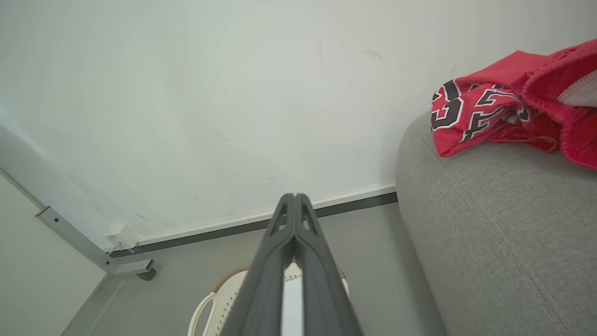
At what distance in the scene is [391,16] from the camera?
17.05 inches

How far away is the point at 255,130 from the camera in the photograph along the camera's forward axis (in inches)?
23.84

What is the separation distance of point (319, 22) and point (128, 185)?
0.76m

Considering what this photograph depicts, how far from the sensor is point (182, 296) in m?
0.72

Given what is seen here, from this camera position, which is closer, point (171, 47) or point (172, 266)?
point (171, 47)

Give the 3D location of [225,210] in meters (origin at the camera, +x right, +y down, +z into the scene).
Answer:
(-0.243, 0.083, 0.795)

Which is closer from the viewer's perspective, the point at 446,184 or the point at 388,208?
the point at 446,184

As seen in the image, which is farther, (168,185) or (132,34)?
(168,185)

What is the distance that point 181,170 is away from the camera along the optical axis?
70.4 cm

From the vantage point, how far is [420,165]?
0.35m

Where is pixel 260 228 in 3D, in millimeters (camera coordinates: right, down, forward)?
(-126, 152, 828)

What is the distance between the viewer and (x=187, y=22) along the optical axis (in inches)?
18.52

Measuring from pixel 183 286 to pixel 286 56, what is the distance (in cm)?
76.1

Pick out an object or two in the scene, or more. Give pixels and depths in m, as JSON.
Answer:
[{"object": "seat", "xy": [503, 233], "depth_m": 0.207}, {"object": "basket", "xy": [219, 304], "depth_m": 0.493}, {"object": "clothing", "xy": [503, 111], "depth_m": 0.223}]

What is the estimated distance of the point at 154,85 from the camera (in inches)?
21.80

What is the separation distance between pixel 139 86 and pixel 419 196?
676 millimetres

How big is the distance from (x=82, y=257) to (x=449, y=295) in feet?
3.40

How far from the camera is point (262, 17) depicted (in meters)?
0.45
